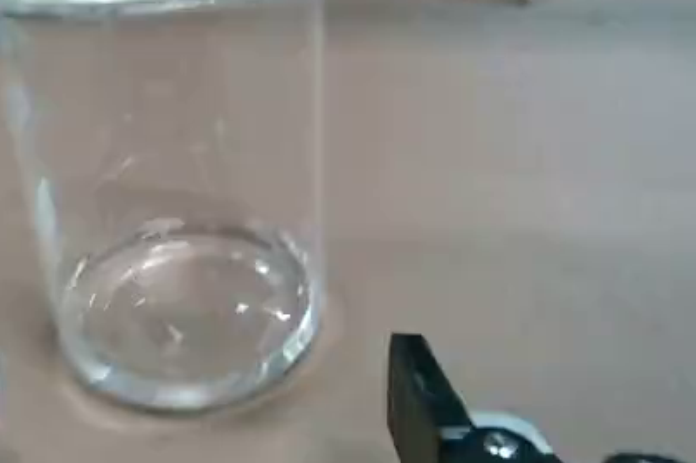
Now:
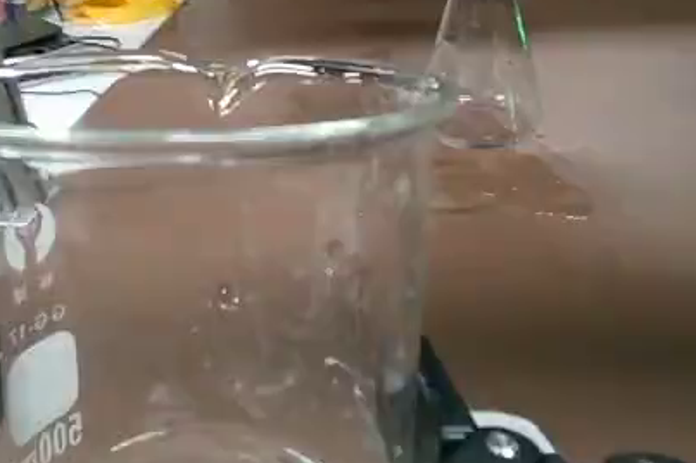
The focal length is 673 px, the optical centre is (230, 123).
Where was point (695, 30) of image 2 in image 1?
out of view
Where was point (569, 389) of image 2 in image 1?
[454, 22]
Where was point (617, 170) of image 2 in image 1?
out of view
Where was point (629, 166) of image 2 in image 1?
out of view
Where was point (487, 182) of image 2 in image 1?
out of view
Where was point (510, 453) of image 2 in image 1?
on the gripper
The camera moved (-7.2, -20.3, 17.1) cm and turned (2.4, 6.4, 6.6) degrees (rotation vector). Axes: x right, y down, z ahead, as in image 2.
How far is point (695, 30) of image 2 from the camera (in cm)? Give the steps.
Same point in image 1: out of view, so can't triangulate
Estimated depth ≈ 78.8 cm
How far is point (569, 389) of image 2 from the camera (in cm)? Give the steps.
Same point in image 1: (454, 22)
Lens distortion: small
With the camera's turn undone = (454, 22) rotated by (-2.4, -6.4, -6.6) degrees = (361, 33)
Disparity in y = 33 - 389 = -356 px
Pixels from centre = 33 - 123 = -90 px
Depth = (focal length * move down - pixels from centre * move ahead) / disparity = (673 * (-20.3) - (-90) * 17.1) / (-356) = (-13661.9 - (-1539)) / (-356) = -12122.9 / (-356) = 34.1 cm
